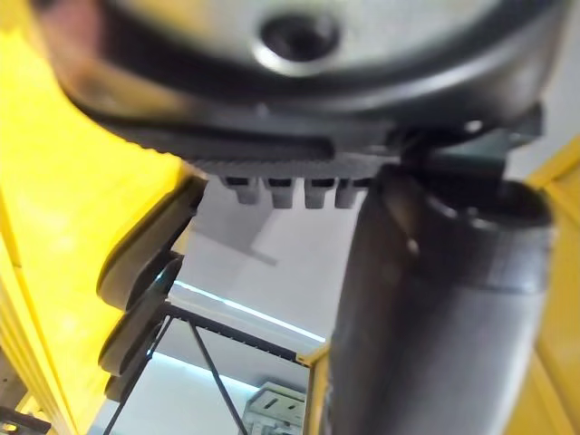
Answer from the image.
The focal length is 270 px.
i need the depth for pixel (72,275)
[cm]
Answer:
29.3 cm
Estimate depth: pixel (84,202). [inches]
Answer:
9.9 in
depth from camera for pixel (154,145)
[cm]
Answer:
5.7 cm
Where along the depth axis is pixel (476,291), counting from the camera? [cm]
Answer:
4.4 cm
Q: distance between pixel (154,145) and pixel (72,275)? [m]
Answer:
0.327 m
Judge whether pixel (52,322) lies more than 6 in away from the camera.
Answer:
yes
